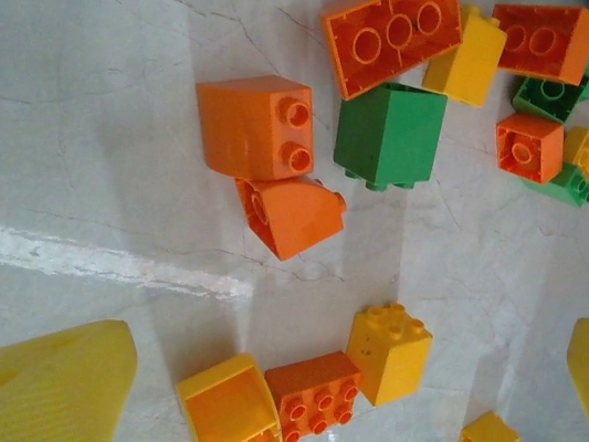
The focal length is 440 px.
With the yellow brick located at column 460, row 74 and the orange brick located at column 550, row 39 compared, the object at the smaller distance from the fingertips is the yellow brick.
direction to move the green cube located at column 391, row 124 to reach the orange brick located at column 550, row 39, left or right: right
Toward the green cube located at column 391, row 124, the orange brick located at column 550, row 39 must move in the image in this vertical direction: down.
